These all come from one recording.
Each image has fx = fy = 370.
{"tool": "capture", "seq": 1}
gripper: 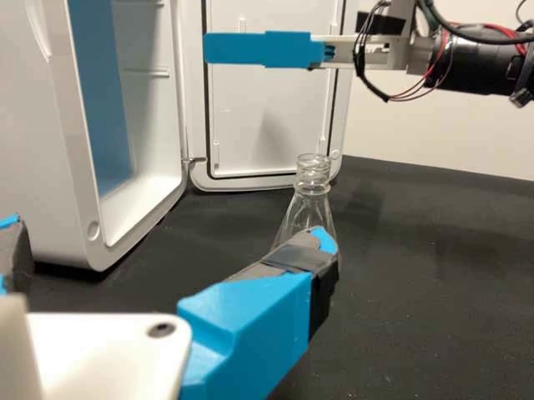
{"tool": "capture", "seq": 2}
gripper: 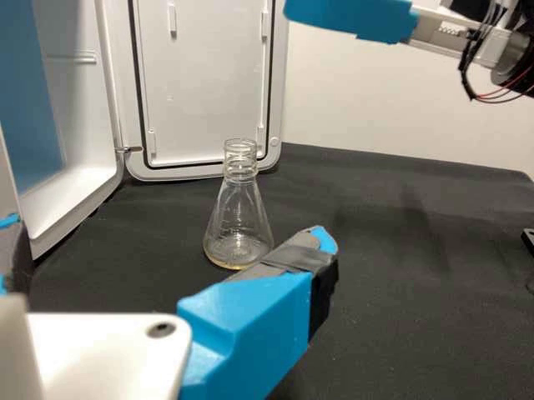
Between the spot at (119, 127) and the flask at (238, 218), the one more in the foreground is the flask at (238, 218).
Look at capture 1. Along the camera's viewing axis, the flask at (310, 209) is 38.1cm out.
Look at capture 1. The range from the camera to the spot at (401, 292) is 40.2cm.
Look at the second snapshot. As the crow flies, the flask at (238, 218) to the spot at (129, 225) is 17.7cm.
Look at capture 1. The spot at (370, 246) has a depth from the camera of 49.0cm.
